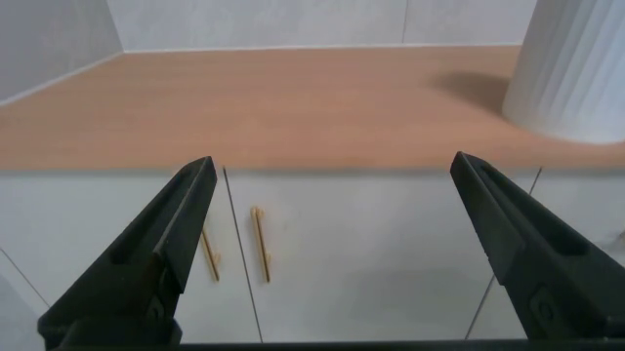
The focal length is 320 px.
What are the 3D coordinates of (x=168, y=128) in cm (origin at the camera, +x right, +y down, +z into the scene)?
(-20.8, -7.6, 45.3)

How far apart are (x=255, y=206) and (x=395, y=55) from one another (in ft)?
1.894

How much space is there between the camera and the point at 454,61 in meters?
0.722

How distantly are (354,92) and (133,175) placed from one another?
0.373 m

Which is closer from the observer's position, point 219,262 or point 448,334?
point 219,262

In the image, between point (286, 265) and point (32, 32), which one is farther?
point (32, 32)

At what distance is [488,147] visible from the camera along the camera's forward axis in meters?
0.381

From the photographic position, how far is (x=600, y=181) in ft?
1.324

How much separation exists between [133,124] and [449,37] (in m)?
0.829

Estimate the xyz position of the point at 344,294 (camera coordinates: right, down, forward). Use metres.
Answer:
(0.058, 0.207, 0.571)

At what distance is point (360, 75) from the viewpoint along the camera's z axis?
2.111ft

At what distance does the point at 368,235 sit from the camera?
18.63 inches

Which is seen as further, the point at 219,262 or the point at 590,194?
the point at 219,262

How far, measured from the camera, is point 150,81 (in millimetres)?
652

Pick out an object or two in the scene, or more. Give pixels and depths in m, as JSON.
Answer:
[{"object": "holder", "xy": [576, 67], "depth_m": 0.355}]

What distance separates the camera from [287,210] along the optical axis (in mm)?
444

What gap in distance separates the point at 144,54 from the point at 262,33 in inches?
13.44

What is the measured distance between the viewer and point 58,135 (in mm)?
448
